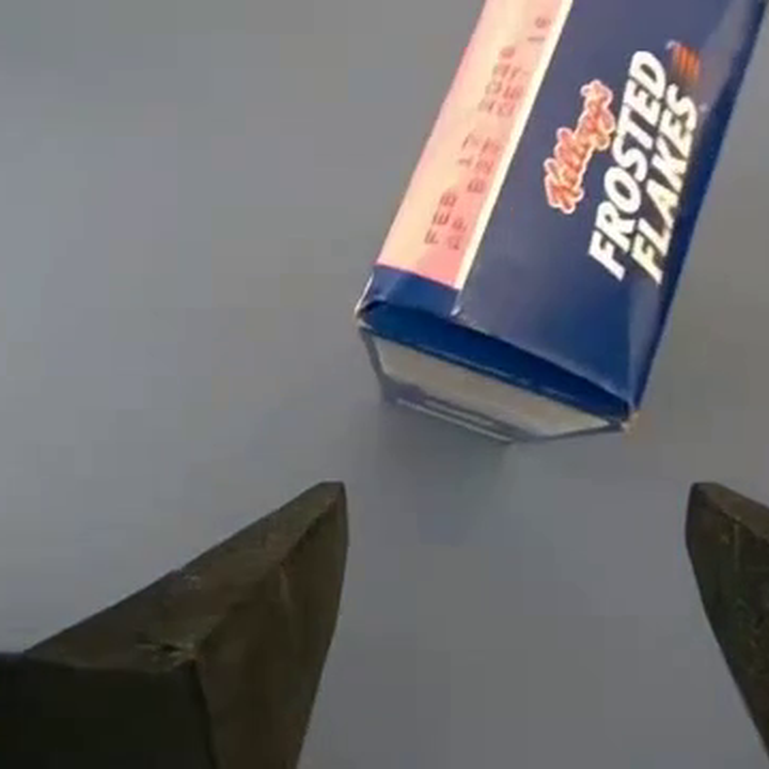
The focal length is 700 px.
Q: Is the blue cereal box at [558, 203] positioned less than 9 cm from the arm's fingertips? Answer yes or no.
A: yes
